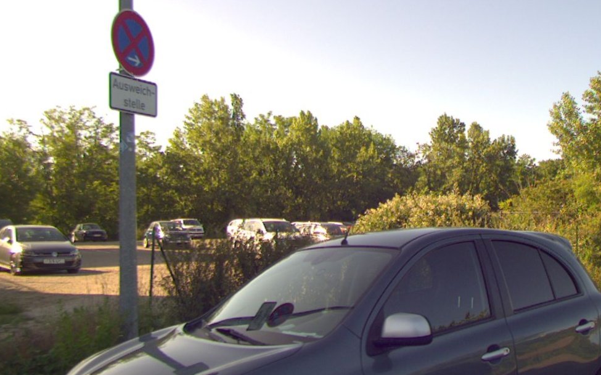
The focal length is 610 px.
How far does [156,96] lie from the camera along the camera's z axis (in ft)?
20.0

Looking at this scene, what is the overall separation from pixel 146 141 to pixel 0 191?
3213 cm

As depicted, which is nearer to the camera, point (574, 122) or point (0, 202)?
point (574, 122)

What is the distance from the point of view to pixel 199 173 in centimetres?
7279

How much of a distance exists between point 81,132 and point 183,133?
37.4ft

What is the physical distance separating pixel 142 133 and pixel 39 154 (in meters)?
11.3

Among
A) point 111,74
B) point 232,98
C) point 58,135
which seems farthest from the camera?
point 232,98

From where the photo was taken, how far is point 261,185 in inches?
3136

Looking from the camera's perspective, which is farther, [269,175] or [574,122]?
[269,175]

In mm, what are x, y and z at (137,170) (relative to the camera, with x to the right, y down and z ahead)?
(-19626, -1933, 76914)

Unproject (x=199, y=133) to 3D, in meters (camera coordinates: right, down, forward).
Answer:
(-12.52, -6.42, 79.05)

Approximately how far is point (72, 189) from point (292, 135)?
89.4ft

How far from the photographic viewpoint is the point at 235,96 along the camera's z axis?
7757cm

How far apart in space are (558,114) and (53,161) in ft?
175

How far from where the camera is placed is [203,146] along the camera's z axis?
78.4m

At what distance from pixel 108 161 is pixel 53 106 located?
8447 mm

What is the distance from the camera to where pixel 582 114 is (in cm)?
3481

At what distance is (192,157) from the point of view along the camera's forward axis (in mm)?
72755

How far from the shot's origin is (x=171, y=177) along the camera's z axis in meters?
73.3

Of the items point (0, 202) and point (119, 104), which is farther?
point (0, 202)

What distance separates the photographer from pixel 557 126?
35.6m

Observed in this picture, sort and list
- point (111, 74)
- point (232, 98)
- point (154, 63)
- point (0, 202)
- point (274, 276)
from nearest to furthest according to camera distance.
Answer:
point (274, 276)
point (111, 74)
point (154, 63)
point (0, 202)
point (232, 98)

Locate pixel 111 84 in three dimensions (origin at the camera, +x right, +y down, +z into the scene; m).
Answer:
(-1.65, -0.87, 5.62)
